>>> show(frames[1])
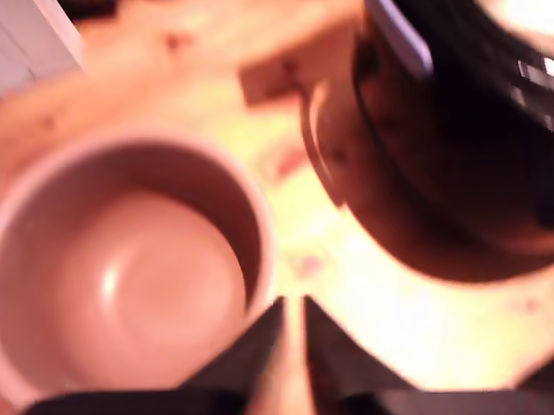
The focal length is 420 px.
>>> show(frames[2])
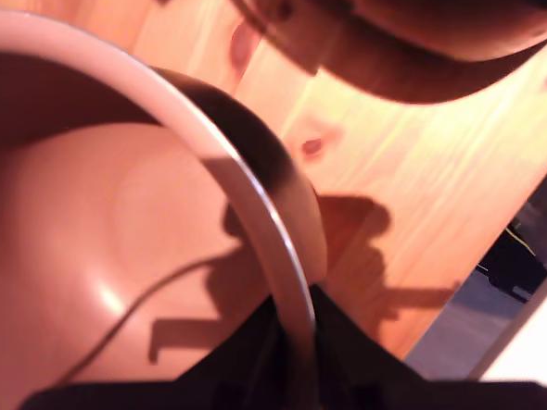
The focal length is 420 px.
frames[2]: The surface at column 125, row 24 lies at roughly 13.8 inches from the camera.
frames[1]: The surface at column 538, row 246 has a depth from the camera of 11.5 inches.
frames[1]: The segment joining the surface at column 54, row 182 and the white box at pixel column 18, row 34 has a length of 7.3 inches.
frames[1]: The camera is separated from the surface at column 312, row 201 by 14.4 inches.
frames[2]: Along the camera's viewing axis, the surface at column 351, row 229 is 13.1 inches out.
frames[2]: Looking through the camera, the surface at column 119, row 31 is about 13.9 inches away.
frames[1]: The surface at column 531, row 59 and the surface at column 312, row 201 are 7.7 inches apart.
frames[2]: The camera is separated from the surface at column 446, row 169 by 12.1 inches.
